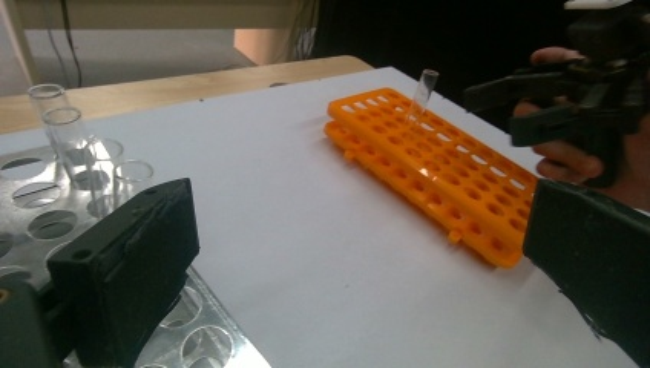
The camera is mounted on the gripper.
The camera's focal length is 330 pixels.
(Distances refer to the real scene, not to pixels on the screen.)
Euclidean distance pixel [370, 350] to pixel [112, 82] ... 1.858 m
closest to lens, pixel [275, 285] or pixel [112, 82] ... Pixel [275, 285]
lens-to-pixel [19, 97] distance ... 0.361 m
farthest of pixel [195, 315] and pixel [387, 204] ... Pixel [387, 204]
